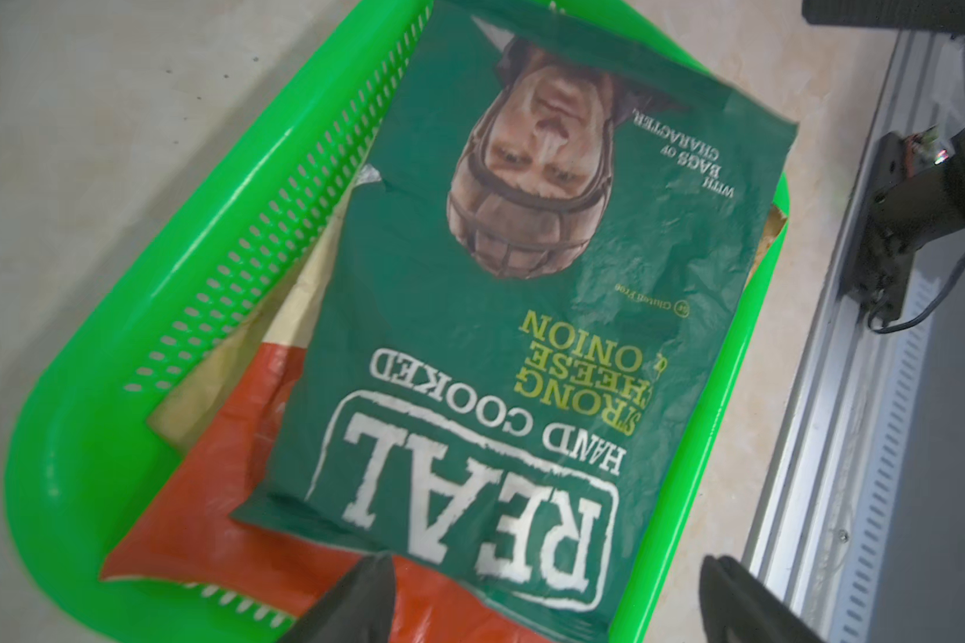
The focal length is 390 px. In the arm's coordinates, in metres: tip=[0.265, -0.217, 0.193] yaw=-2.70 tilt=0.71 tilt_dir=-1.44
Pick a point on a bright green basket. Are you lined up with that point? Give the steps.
Bright green basket: pixel (90, 466)
Where the gripper would land if it went straight down: (493, 509)
Error right in the picture ≈ -0.152 m
Error up in the picture ≈ 0.019 m
Picture right, in the arm's axes = (cos(yaw), sin(yaw)) = (cos(-2.70), sin(-2.70)) = (-0.904, -0.427)
Picture up, in the arm's axes = (-sin(yaw), cos(yaw)) = (0.427, -0.904)
Move = error right * picture right + error up * picture up = -0.152 * (-0.904, -0.427) + 0.019 * (0.427, -0.904) = (0.146, 0.048) m
Target = tip + move = (0.265, -0.217) + (0.146, 0.048) = (0.411, -0.169) m
Distance to move = sqrt(0.146^2 + 0.048^2) = 0.154 m
Lined up (within 0.02 m)? 0.154 >= 0.02, so no
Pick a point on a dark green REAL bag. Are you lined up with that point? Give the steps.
Dark green REAL bag: pixel (554, 230)
Where the gripper would land if it went straight down: (493, 509)
Error right in the picture ≈ 0.025 m
Error up in the picture ≈ 0.114 m
Picture right, in the arm's axes = (cos(yaw), sin(yaw)) = (cos(-2.70), sin(-2.70)) = (-0.904, -0.427)
Picture up, in the arm's axes = (-sin(yaw), cos(yaw)) = (0.427, -0.904)
Move = error right * picture right + error up * picture up = 0.025 * (-0.904, -0.427) + 0.114 * (0.427, -0.904) = (0.026, -0.114) m
Target = tip + move = (0.265, -0.217) + (0.026, -0.114) = (0.291, -0.331) m
Distance to move = sqrt(0.026^2 + (-0.114)^2) = 0.117 m
Lined up (within 0.02 m)? 0.117 >= 0.02, so no
